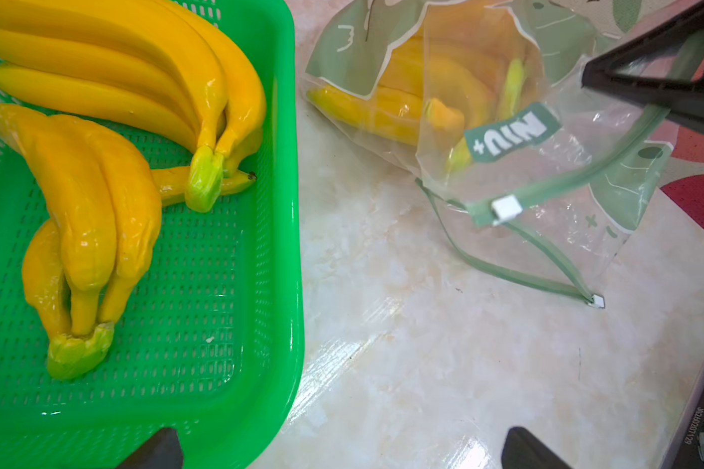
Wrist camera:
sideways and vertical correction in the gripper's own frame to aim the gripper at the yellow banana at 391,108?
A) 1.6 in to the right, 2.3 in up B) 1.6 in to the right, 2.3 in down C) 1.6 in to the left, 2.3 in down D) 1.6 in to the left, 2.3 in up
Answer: A
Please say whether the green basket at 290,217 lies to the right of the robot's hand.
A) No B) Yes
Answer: A
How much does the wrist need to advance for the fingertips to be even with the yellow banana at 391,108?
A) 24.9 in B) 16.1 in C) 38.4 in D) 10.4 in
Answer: D
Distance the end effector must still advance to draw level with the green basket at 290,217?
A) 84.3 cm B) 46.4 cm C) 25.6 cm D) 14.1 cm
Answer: D
